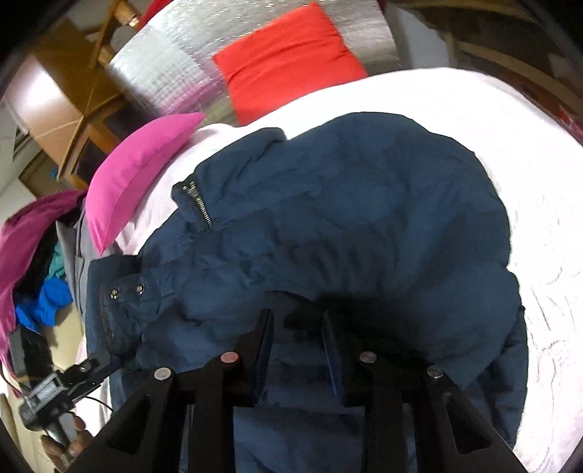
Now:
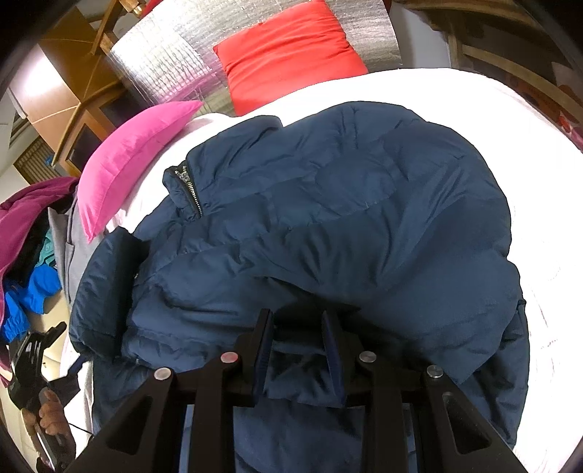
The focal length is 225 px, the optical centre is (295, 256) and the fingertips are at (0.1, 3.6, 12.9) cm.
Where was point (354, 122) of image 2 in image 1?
[357, 134]
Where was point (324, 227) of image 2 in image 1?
[331, 242]
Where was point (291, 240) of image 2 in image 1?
[300, 255]
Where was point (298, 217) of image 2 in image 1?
[306, 233]
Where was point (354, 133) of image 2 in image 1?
[358, 145]
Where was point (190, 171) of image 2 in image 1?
[198, 186]
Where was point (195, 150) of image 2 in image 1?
[202, 165]
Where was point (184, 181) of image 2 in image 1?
[192, 197]
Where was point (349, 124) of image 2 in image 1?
[352, 136]
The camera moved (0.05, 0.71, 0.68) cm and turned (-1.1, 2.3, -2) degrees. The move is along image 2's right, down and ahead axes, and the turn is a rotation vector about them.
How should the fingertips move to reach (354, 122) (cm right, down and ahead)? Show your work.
Same point in image 1: (357, 134)
Lens distortion: too large to triangulate
Estimated depth ≈ 16.9 cm
Right of the camera ≈ 5.3 cm
Down from the camera ≈ -11.9 cm
Offset = (right, down, depth) - fingertips = (5.3, -11.9, 16.9) - (0.1, 3.6, 12.9) = (5.2, -15.5, 4.0) cm
Between the fingers? no
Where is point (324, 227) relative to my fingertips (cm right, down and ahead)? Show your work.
Same point in image 1: (331, 242)
Lens distortion: small
With the camera's turn undone = (331, 242) rotated by (1.1, -2.3, 2) degrees = (322, 239)
Disparity in y = 239 - 227 = 12 px
Pixels from centre = 239 - 256 = -17 px
Depth = (focal length · move down - pixels from centre · move ahead) / disparity = (225 · 0.71 - (-17) · 0.68) / 12 = (159.75 - (-11.56)) / 12 = 171.31 / 12 = 14.3 cm
Right of the camera = (x - centre x) · depth / focal length = (324 - 295) · 14.3 / 225 = 1.8 cm
Down from the camera = (y - centre y) · depth / focal length = (227 - 256) · 14.3 / 225 = -1.8 cm
Offset = (right, down, depth) - fingertips = (1.8, -1.8, 14.3) - (0.1, 3.6, 12.9) = (1.7, -5.4, 1.4) cm
Between the fingers? no
